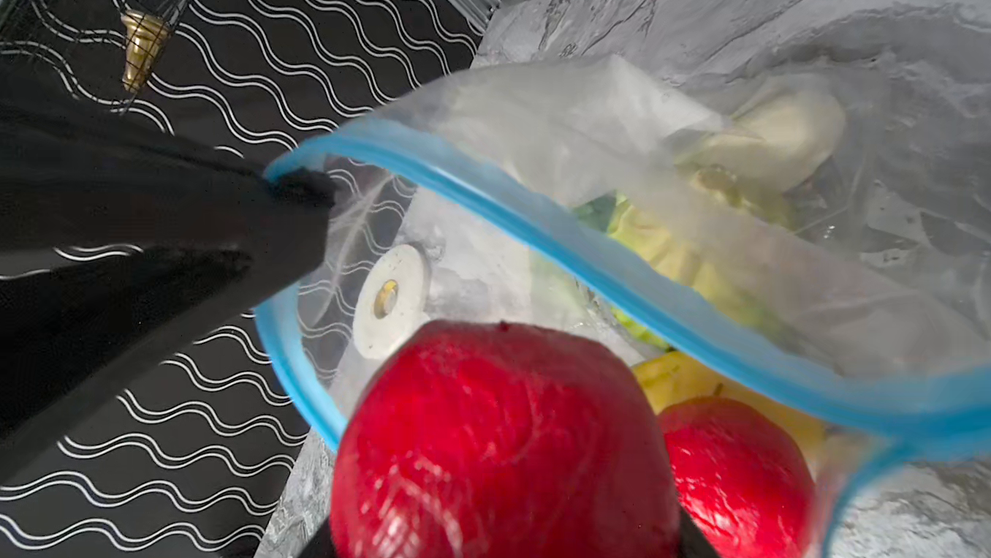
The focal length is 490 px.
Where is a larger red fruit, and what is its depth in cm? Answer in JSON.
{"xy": [507, 510], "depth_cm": 6.4}
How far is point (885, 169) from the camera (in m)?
0.261
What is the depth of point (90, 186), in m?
0.067
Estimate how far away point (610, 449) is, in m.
0.069
